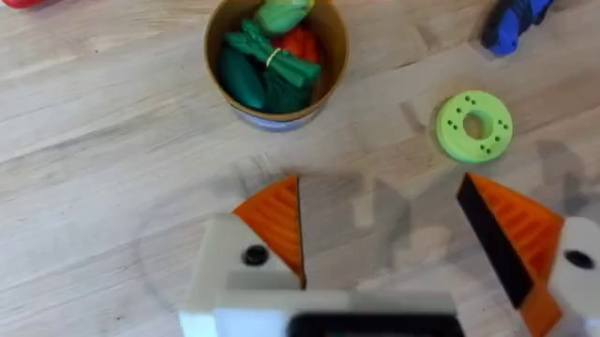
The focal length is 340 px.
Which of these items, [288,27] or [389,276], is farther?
[389,276]

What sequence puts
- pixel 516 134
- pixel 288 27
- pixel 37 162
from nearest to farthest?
pixel 288 27, pixel 37 162, pixel 516 134

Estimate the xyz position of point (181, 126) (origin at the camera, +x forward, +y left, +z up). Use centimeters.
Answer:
(40.6, 13.8, 5.4)

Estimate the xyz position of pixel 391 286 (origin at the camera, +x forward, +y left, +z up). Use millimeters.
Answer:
(398, -109, -134)

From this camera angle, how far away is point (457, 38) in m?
0.439

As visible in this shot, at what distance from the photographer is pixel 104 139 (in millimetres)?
400

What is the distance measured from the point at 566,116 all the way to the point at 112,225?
22.54 inches

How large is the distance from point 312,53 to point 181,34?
0.172 metres

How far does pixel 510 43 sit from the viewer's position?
409 millimetres

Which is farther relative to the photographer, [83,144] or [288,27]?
[83,144]

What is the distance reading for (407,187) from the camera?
1.353 ft

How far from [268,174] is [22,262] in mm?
292

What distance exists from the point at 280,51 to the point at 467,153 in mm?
246

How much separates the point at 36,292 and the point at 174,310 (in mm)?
154

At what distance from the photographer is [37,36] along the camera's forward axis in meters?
0.410

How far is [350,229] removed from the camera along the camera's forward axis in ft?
1.322

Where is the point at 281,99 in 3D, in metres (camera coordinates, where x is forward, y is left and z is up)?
(0.347, 0.016, 0.074)

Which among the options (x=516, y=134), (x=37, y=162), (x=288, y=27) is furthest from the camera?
(x=516, y=134)

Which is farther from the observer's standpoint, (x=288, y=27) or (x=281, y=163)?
(x=281, y=163)

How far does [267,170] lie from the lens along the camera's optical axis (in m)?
0.406

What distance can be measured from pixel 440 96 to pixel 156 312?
42.3 cm

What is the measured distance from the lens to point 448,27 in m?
0.440

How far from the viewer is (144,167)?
39.9 cm
